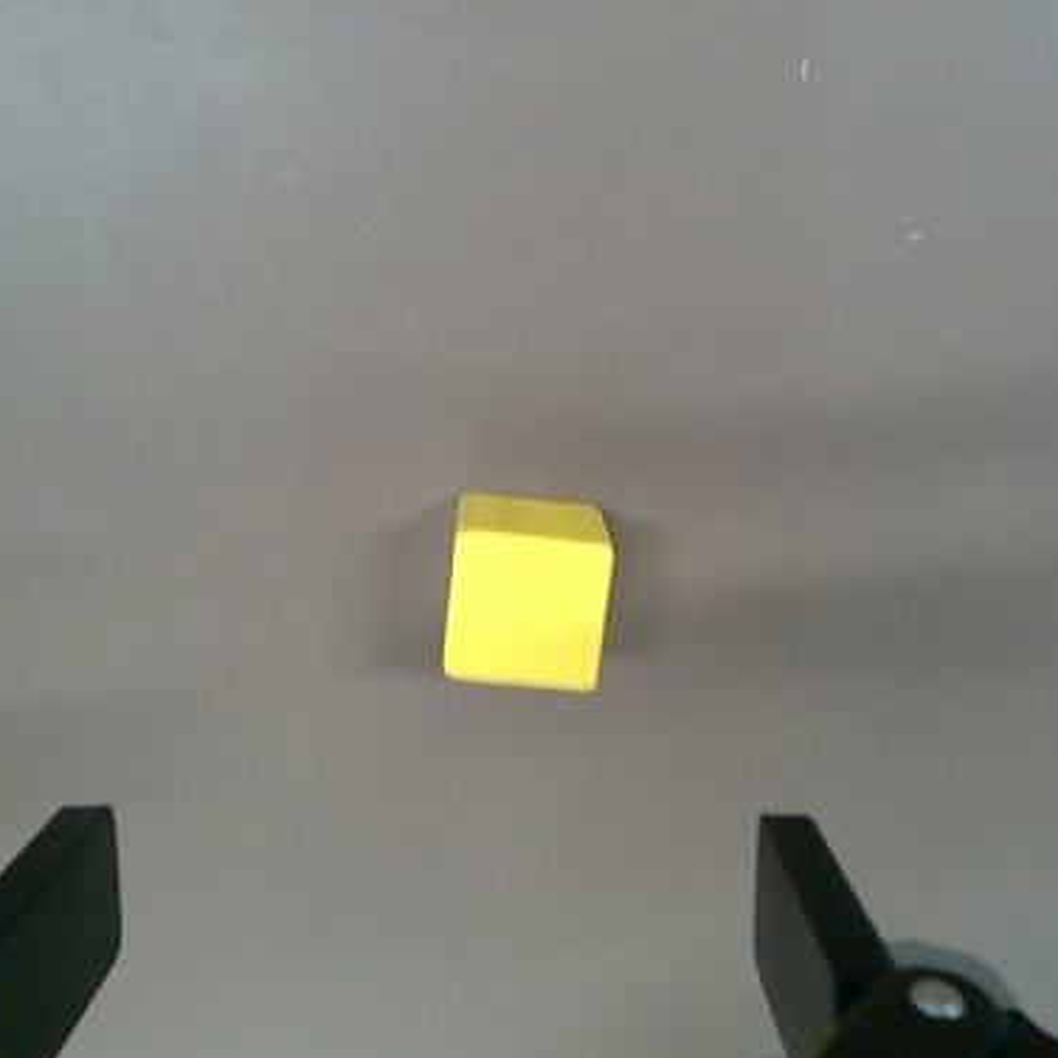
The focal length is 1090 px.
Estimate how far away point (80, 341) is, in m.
0.371
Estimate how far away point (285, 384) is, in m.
0.376
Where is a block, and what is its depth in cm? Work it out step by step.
Location: (530, 592)
Edge pixels: (447, 585), (610, 600)
Apparent span = √((610 − 447)² + (600 − 585)²) = 164 px
True span ≈ 5.1 cm
Distance = focal length × true span ÷ apparent span = 1090 × 5.1 ÷ 164 = 33.9 cm
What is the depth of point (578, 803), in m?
0.412
